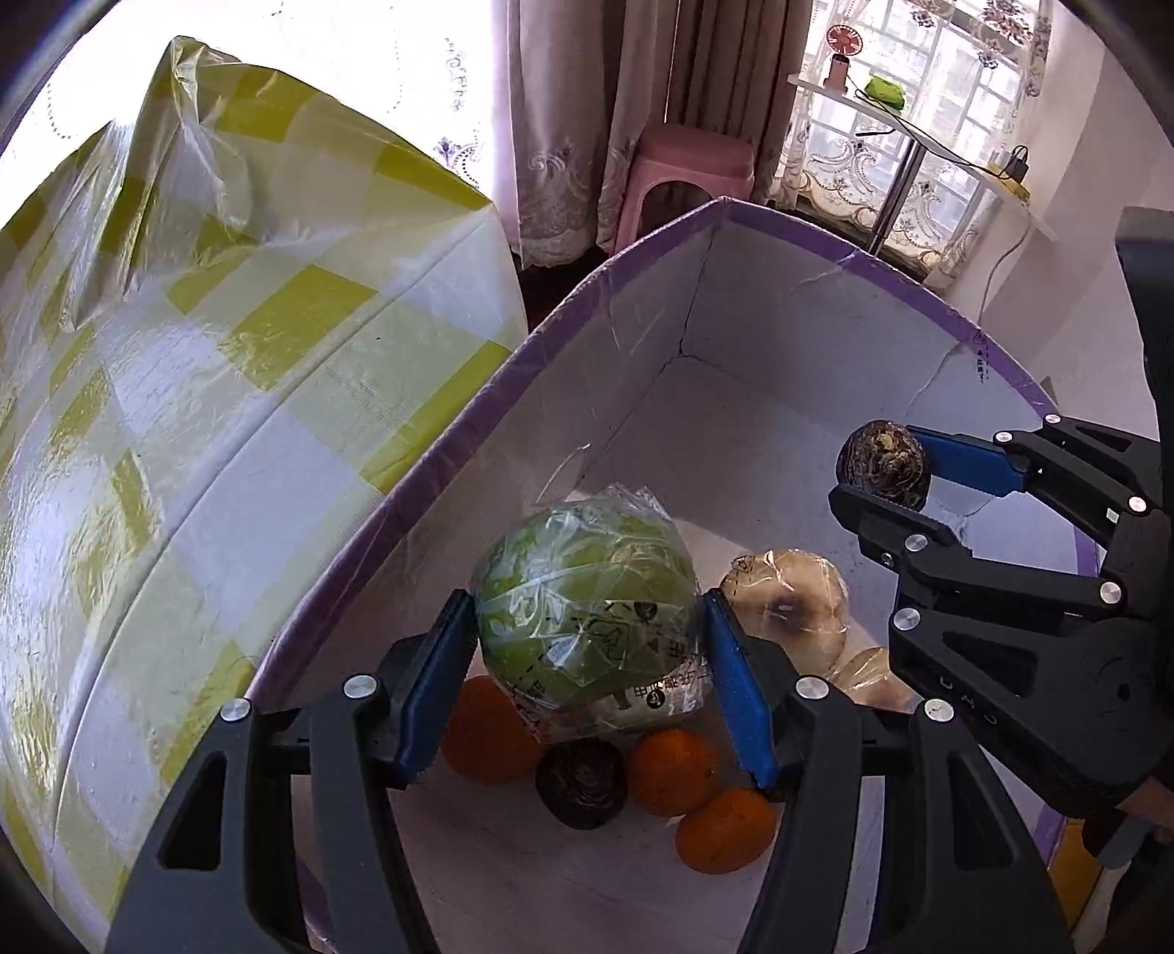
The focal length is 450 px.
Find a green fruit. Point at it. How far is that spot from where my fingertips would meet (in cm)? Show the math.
Where the fingertips would meet: pixel (588, 604), depth ≈ 13.1 cm
Green fruit: pixel (585, 594), depth ≈ 9.2 cm
Ahead = object depth - fingertip depth = 9.2 - 13.1 = -3.9 cm
Right of the fingertips ≈ -0.1 cm
Down from the fingertips ≈ -1.2 cm
Distance = sqrt(ahead^2 + right^2 + down^2) = sqrt((-3.9)^2 + (-0.1)^2 + (-1.2)^2) = 4.1 cm
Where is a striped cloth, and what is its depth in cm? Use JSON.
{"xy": [250, 299], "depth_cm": 14.4}
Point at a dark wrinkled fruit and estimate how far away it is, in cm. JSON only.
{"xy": [580, 780], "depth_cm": 14.6}
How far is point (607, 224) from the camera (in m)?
0.97
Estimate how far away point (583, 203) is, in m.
0.90
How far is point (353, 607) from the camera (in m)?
0.10
